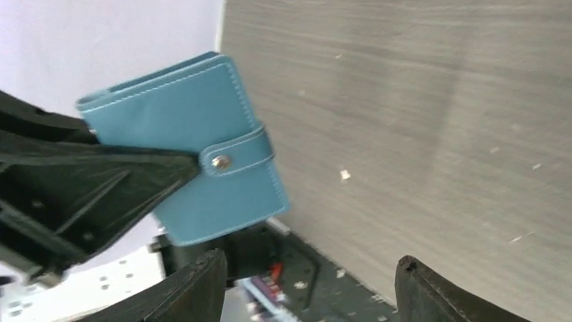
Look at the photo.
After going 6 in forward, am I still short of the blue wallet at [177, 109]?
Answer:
No.
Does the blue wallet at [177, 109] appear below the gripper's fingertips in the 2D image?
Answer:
No.
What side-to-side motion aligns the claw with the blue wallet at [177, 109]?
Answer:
66 mm left.
